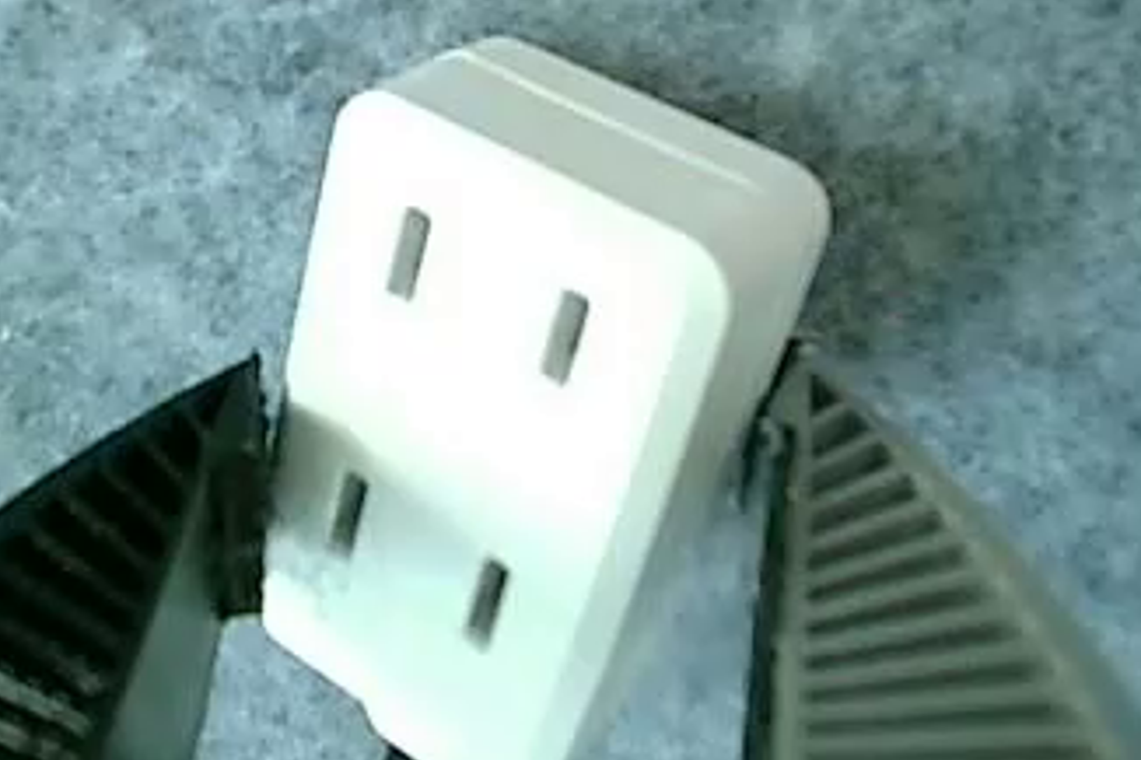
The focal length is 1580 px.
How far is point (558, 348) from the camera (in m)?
0.106
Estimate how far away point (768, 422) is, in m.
0.116
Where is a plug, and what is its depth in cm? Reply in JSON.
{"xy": [554, 274], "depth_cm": 10.3}
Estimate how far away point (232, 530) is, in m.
0.114
